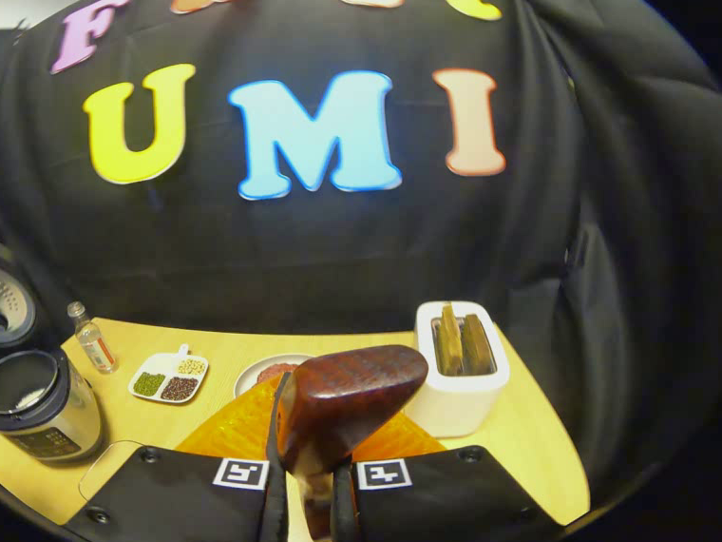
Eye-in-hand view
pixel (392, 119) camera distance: 60 centimetres.
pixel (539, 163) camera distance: 68 centimetres.
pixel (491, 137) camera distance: 66 centimetres.
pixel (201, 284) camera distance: 68 centimetres.
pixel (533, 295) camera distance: 79 centimetres.
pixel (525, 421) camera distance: 38 centimetres.
